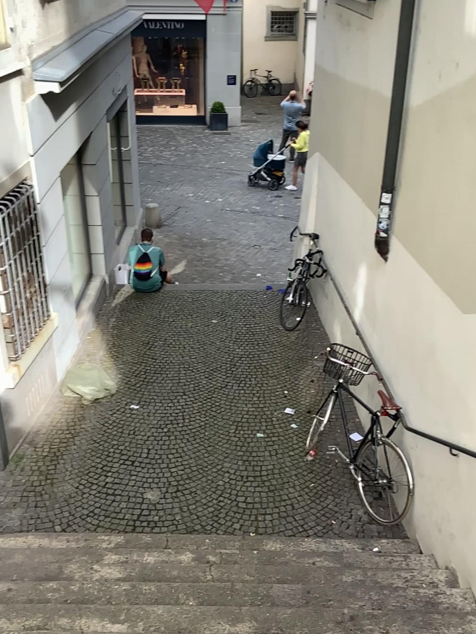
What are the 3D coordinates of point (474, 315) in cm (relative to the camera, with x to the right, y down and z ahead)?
(140, -1, 419)

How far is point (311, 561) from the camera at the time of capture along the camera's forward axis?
14.9 ft

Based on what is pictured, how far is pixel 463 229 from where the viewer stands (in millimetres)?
4257

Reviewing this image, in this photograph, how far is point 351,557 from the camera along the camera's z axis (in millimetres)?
4620

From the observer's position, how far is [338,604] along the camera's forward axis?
3882mm

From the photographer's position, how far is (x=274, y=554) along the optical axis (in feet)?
15.3

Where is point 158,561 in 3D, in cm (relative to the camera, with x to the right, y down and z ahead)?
(-51, 157, 448)

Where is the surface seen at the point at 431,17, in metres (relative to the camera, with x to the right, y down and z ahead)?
(1.27, -1.97, 4.70)

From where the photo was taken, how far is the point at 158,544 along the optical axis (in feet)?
15.7

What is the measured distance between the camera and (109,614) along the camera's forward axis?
365 cm

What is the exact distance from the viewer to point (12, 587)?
3979 millimetres

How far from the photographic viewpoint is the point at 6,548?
4.65 meters
